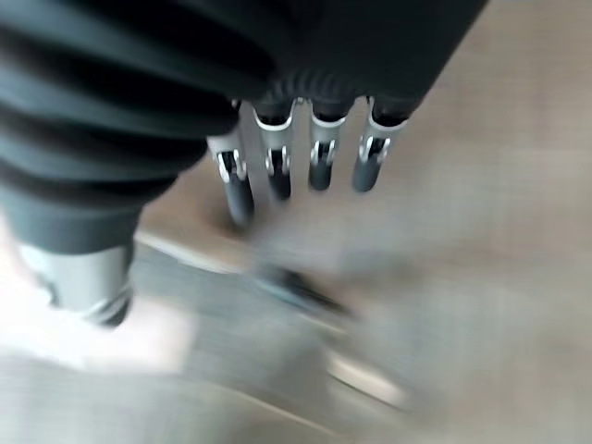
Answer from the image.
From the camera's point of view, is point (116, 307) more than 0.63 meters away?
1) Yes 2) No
2) No
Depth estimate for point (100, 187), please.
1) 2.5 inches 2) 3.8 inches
2) 3.8 inches
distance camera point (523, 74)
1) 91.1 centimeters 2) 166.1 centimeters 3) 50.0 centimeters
3) 50.0 centimeters
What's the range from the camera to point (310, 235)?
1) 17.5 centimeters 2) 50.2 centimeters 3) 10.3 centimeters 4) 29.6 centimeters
2) 50.2 centimeters
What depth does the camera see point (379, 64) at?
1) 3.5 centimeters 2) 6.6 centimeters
2) 6.6 centimeters
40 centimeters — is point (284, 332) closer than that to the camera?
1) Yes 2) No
2) No
